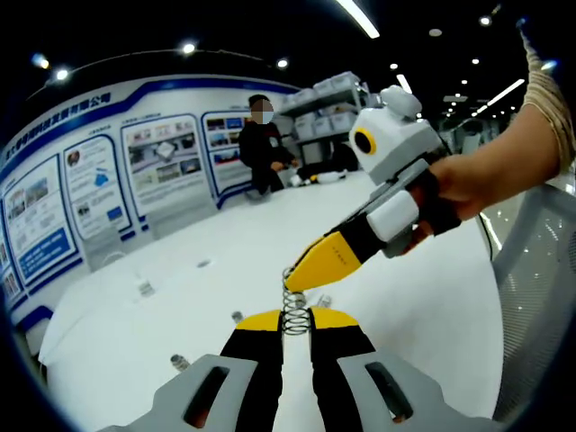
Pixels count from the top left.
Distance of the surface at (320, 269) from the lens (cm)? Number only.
11.5
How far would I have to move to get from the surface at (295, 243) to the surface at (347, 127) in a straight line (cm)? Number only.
236.7
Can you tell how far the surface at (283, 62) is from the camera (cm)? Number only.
237.6
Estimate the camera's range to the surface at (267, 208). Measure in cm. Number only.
92.7
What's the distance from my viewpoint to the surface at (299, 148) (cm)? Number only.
336.5
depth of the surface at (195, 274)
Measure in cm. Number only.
39.9
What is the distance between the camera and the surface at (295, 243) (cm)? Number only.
46.7
